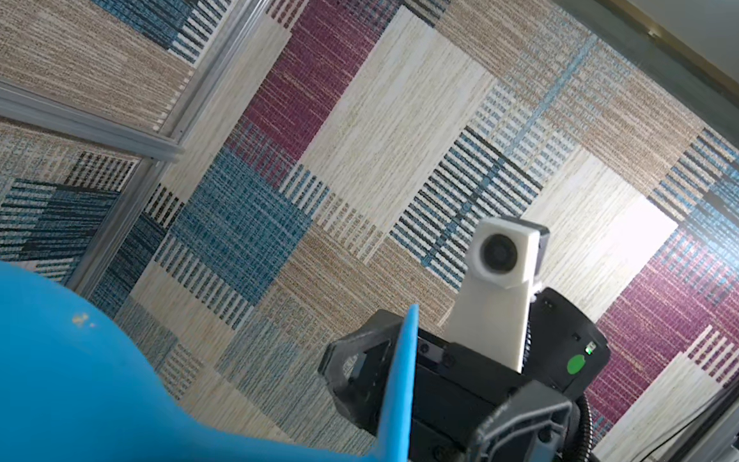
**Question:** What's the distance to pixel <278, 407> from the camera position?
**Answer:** roughly 79.6 centimeters

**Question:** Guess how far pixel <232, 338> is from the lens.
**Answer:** roughly 80.8 centimeters

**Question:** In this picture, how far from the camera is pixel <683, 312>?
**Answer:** roughly 68.8 centimeters

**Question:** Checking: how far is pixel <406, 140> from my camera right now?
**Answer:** roughly 74.6 centimeters

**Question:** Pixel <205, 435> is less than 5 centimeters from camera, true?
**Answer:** no

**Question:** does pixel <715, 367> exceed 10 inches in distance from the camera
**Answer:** yes

